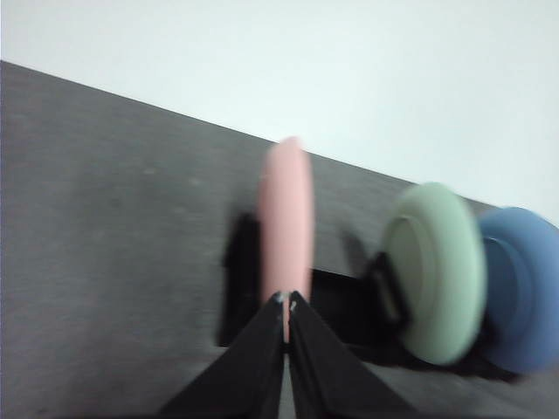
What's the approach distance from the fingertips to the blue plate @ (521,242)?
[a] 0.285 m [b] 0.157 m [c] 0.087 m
[a] 0.285 m
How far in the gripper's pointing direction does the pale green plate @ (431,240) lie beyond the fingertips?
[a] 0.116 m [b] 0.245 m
[b] 0.245 m
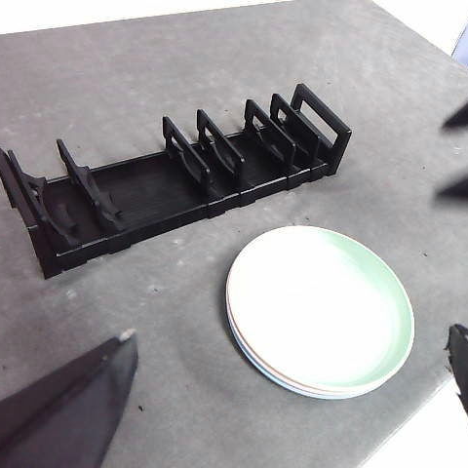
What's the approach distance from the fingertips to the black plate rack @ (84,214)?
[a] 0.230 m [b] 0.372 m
[b] 0.372 m
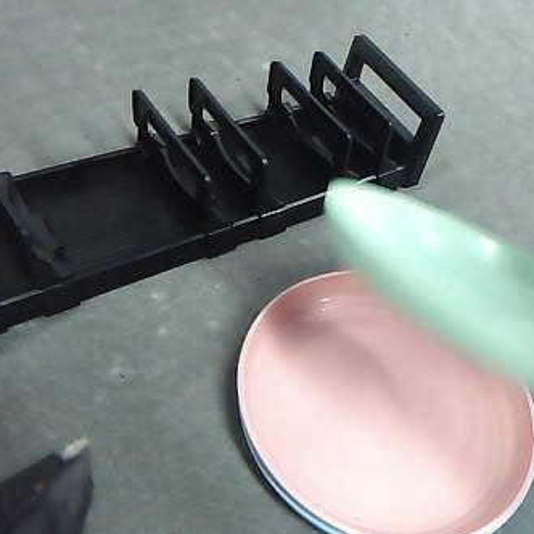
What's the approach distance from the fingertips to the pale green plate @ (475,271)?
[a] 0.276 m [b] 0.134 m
[a] 0.276 m
